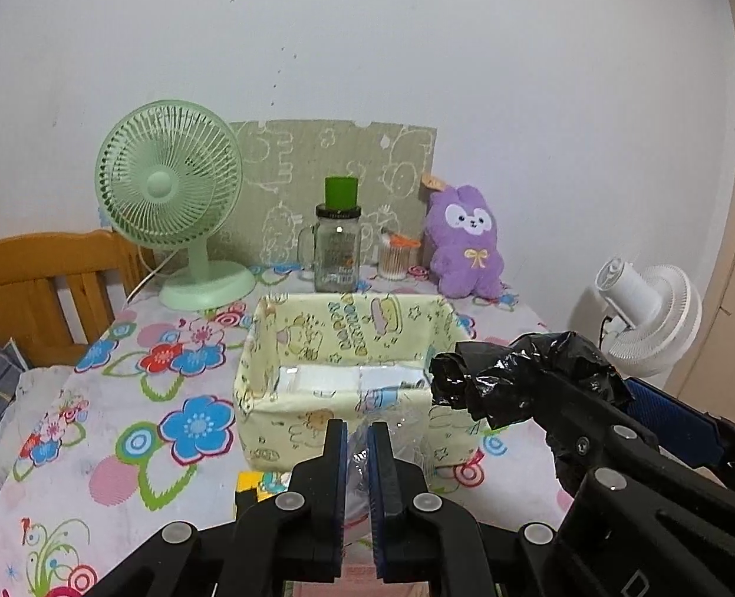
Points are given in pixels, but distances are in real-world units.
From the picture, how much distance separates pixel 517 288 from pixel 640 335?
0.32 meters

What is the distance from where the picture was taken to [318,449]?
259mm

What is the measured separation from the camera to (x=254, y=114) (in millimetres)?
574

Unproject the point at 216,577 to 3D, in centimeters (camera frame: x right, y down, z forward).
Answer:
(-3.2, 5.9, 5.6)

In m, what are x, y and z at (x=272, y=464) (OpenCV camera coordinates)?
(-0.075, 0.130, 0.259)

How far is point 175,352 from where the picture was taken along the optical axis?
425mm

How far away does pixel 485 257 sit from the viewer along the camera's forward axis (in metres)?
0.60

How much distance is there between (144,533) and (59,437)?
17.2 centimetres

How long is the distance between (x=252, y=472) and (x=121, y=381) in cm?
23.6

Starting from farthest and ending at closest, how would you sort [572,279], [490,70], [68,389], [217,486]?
[572,279], [490,70], [68,389], [217,486]

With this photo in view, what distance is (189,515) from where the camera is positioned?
0.23m

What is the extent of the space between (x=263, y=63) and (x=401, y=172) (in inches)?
13.04

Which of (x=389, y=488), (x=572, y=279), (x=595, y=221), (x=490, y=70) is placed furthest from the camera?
(x=572, y=279)

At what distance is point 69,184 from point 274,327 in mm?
626

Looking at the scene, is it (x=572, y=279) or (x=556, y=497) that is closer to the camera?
(x=556, y=497)

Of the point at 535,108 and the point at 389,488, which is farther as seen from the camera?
the point at 535,108

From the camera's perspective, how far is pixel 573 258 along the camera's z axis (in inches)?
30.84

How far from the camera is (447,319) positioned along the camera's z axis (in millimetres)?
355

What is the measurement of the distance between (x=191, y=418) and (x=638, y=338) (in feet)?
2.80

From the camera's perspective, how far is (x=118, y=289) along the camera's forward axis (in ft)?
2.18

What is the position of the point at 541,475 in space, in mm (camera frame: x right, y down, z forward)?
(167, 162, 284)

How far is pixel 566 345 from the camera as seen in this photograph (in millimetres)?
109

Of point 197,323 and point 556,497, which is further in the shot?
point 197,323
